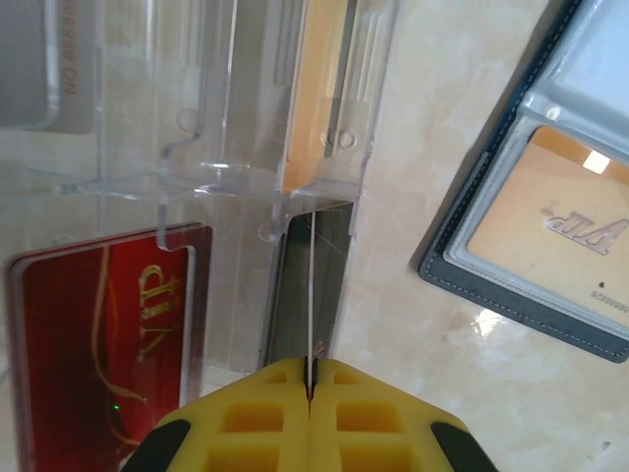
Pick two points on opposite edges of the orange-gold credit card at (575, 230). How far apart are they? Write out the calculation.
True span ≈ 5.5 cm
Endpoints: (546, 289), (611, 159)
Apparent span = √((611 - 546)² + (289 - 159)²) = 145 px
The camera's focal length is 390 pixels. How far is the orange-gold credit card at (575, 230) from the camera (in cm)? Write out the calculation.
Distance = focal length · true span / apparent span = 390 · 5.5 / 145 = 14.8 cm
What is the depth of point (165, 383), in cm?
12.0
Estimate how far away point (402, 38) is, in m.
0.145
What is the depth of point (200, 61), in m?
0.151
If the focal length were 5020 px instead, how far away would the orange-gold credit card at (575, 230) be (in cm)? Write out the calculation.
Distance = focal length · true span / apparent span = 5020 · 5.5 / 145 = 190.4 cm
